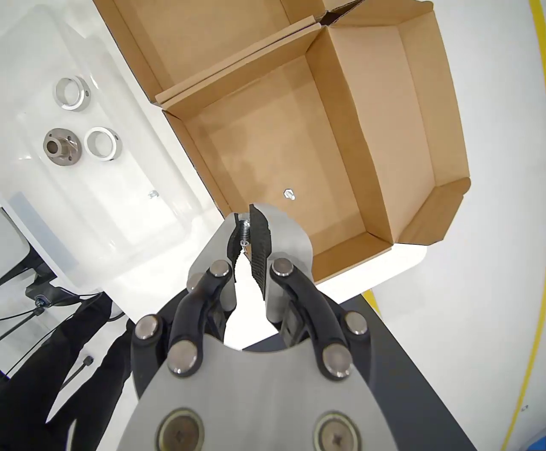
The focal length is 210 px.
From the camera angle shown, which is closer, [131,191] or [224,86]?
[224,86]

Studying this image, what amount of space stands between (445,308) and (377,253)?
168.8 cm

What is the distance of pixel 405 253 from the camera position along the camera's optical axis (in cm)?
39.9

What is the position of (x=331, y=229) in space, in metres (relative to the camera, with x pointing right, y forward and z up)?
(0.124, 0.368, -0.020)

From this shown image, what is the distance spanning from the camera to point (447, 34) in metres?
0.36

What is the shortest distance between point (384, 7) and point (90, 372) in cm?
219.5

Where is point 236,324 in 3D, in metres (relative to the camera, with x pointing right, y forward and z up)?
(-0.053, 0.422, -0.217)

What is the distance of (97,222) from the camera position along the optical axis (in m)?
0.34

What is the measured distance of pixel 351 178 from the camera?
0.34 metres

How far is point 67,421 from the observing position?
2.055 ft

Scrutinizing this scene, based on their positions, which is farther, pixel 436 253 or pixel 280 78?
pixel 436 253

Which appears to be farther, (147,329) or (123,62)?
(123,62)

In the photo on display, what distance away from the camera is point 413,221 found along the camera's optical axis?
0.34 m

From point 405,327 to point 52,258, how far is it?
6.339ft

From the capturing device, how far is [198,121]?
11.86 inches

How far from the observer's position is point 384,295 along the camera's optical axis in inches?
52.83

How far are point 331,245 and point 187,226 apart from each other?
0.26 m
